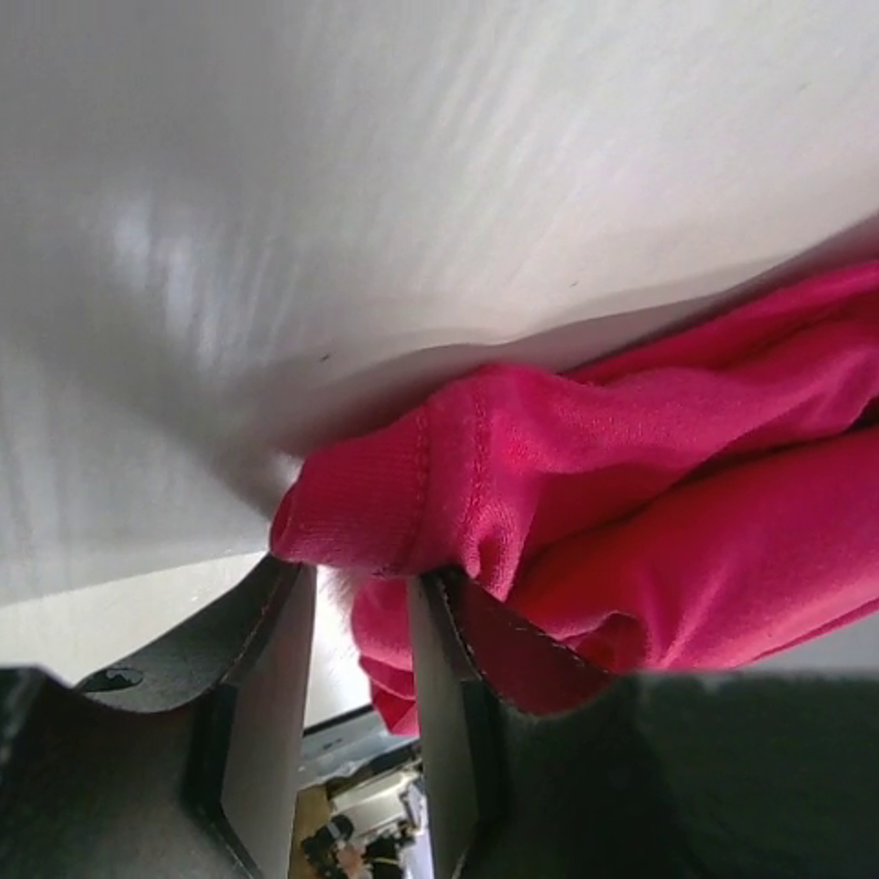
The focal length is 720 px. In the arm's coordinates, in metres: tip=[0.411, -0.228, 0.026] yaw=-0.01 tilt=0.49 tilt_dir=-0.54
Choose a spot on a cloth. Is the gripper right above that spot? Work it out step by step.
Cloth: at (705, 499)
Spot straight below the gripper: (350, 515)
Gap right in the picture ≈ 0.067 m
Gap up in the picture ≈ 0.004 m
Picture right, in the arm's axes = (cos(yaw), sin(yaw)) = (cos(-0.01), sin(-0.01)) = (1.000, -0.010)
Picture up, in the arm's axes = (-sin(yaw), cos(yaw)) = (0.010, 1.000)
Move = gap right × picture right + gap up × picture up = 0.067 × (1.000, -0.010) + 0.004 × (0.010, 1.000) = (0.067, 0.003) m
Goal = tip + move = (0.411, -0.228) + (0.067, 0.003) = (0.478, -0.225) m
Length of the move = √(0.067² + 0.003²) = 0.067 m
Lined up (within 0.02 m)? 0.067 ≥ 0.02, so no
